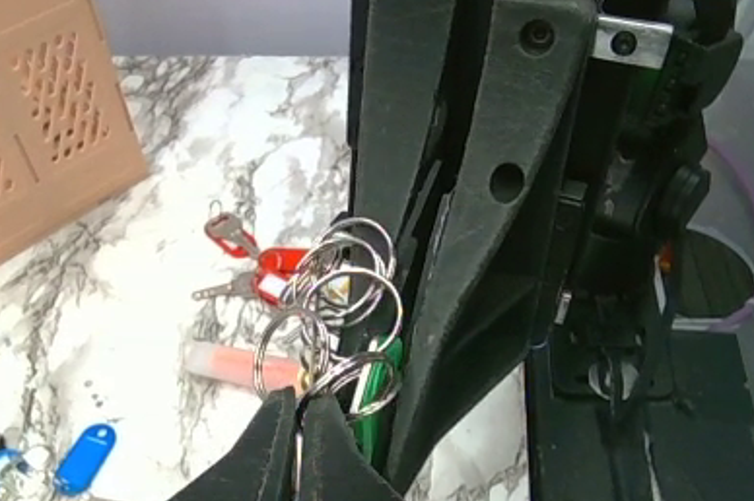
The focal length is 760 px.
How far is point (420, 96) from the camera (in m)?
0.182
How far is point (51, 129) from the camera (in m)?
0.525
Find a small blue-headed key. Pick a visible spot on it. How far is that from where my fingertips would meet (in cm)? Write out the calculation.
Where the fingertips would meet: at (304, 410), depth ≈ 14.9 cm
Small blue-headed key: at (80, 468), depth ≈ 44.1 cm
Ahead = object depth − fingertip depth = 44.1 − 14.9 = 29.2 cm
Right of the fingertips ≈ -14.3 cm
Down from the fingertips ≈ 7.1 cm
Total distance = √(ahead² + right² + down²) = √(29.2² + (-14.3)² + 7.1²) = 33.3 cm
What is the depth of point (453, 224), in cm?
17.9
